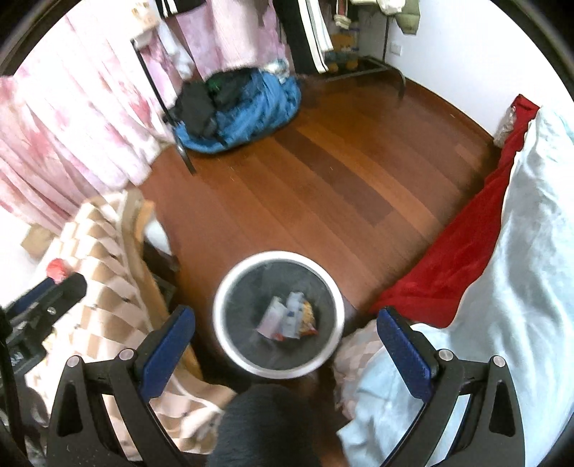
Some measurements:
Need the closer of pixel (460,332) and pixel (148,129) to the camera. Reply in plain English.
=> Closer: pixel (460,332)
Need the closer of pixel (387,277) and pixel (369,142) to the camera. Reply in plain English.
=> Closer: pixel (387,277)
Distance from pixel (279,171) to pixel (148,129)? Round it. Reply in plain English.
=> approx 0.81 meters
Camera distance of pixel (442,100)? Round it. Reply in plain English.
=> 0.98 meters or so.
Let me know the depth of pixel (279,171). Round it. Reply in plain English.
=> Roughly 0.89 meters.
